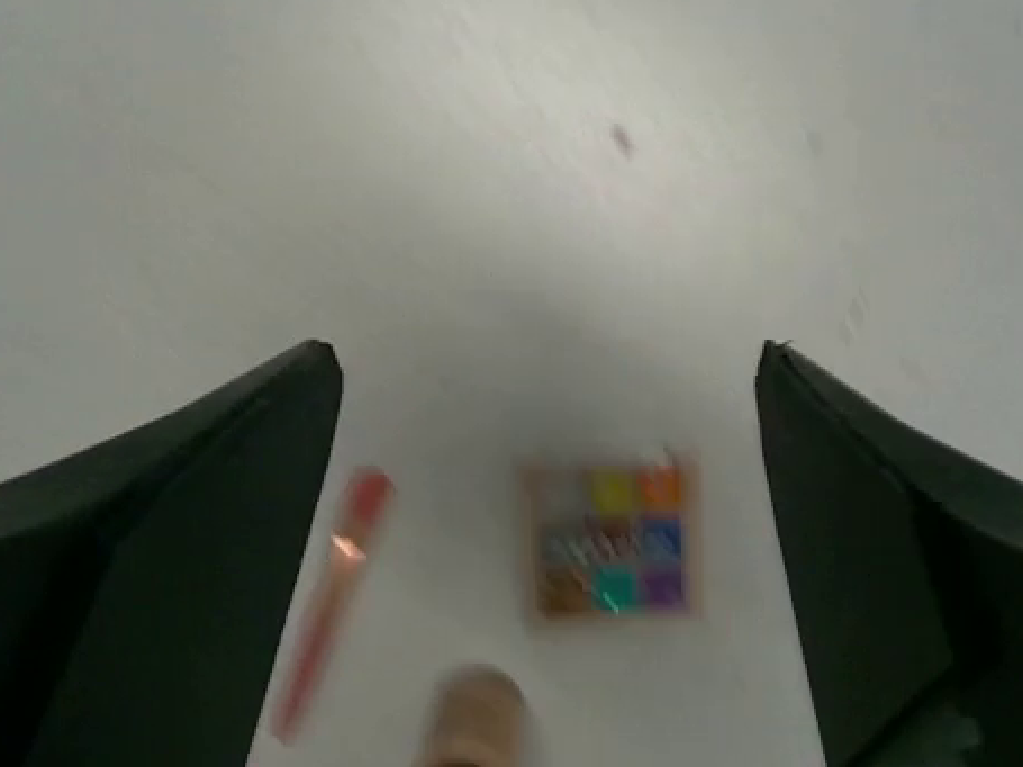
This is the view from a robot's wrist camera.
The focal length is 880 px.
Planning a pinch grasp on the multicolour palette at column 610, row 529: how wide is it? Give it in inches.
2.6 in
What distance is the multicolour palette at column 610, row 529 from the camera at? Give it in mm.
344 mm
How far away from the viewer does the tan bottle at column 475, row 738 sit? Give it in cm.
30.0 cm
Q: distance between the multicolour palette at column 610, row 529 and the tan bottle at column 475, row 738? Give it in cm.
8.8 cm
